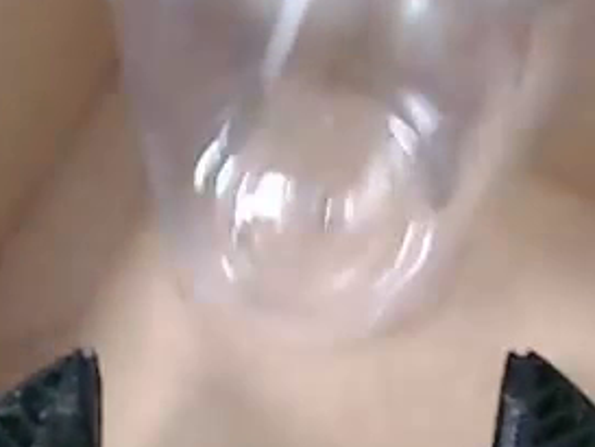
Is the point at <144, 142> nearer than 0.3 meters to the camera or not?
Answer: yes
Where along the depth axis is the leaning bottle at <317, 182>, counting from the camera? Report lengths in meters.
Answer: Approximately 0.17 meters.
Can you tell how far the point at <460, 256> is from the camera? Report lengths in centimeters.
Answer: I'd say 16 centimeters.
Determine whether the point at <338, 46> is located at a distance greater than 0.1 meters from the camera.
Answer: yes
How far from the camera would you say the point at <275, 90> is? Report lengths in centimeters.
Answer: I'd estimate 17 centimeters.
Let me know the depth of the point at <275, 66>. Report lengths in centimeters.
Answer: It's roughly 16 centimeters from the lens.
